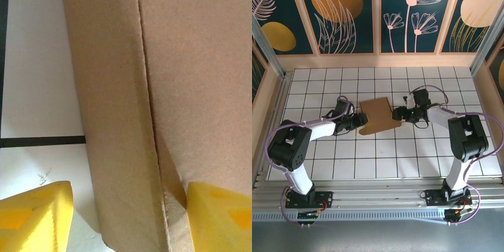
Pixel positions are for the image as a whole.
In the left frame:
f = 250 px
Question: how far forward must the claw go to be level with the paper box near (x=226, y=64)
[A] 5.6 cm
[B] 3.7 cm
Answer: [B] 3.7 cm

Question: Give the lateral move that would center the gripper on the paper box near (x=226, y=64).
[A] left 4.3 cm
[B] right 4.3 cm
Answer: [B] right 4.3 cm

